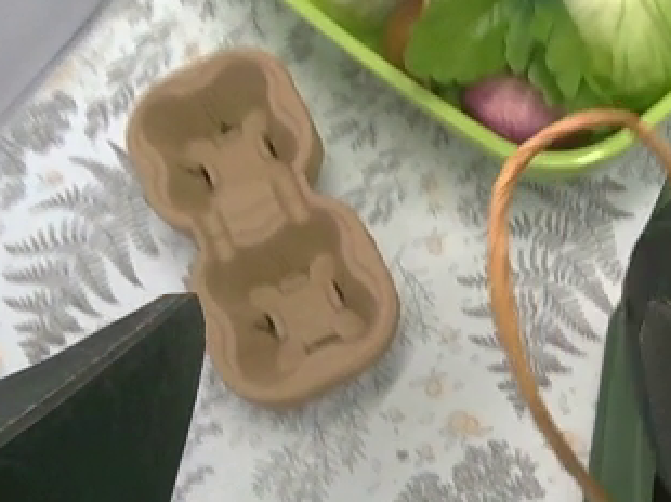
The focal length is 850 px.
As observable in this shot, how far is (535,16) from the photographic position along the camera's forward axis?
432mm

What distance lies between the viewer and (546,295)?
499mm

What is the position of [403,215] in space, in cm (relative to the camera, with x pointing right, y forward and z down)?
(4.4, 53.6, -2.3)

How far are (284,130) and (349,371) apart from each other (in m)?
0.15

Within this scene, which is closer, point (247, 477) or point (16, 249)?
point (247, 477)

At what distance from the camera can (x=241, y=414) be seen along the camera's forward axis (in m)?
0.51

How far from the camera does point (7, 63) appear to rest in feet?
2.05

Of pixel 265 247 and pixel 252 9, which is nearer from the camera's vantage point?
pixel 265 247

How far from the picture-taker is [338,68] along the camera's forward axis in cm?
58.3

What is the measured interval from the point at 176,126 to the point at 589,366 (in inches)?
11.32

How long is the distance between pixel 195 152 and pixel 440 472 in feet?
0.81

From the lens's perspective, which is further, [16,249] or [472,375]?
[16,249]

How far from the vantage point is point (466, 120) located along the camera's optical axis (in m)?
0.46

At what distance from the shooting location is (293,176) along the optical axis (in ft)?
1.62

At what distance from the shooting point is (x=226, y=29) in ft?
2.01

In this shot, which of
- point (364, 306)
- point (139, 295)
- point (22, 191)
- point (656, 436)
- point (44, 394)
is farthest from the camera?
point (22, 191)

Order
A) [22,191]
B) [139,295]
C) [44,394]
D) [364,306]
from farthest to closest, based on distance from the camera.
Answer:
[22,191]
[139,295]
[364,306]
[44,394]

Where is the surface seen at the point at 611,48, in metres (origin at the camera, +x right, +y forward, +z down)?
(0.147, 0.436, -0.108)

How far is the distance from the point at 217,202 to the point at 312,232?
73 millimetres

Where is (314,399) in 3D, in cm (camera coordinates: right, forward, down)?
(-1.0, 46.1, 7.9)

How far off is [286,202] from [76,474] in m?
0.39

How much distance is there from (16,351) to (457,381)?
0.28 metres

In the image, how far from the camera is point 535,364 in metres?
0.49
